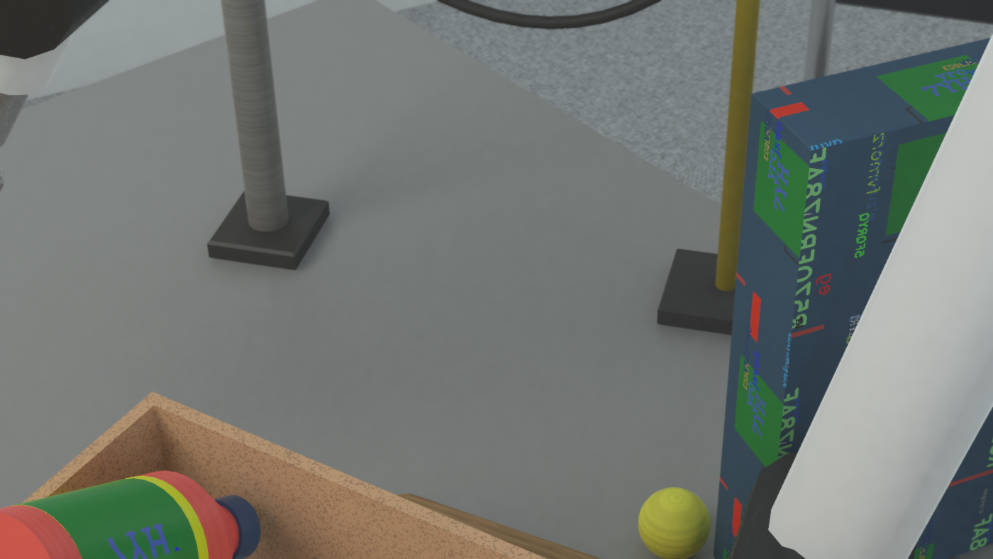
For the ball seen at (674, 523) versus the point at (549, 198), closer to the camera is the ball seen at (674, 523).
The distance from the camera to the point at (976, 36) comes out to 3.31 m.
In camera coordinates, the point at (591, 163) has a depth of 1.28 m.
Along the camera's viewing axis, the point at (884, 226) is 0.78 m out.
Relative to the camera, the point at (514, 345) sits at a depth of 1.11 m.
The actual distance between the ball seen at (674, 523) and the point at (871, 281) is close to 0.20 m.
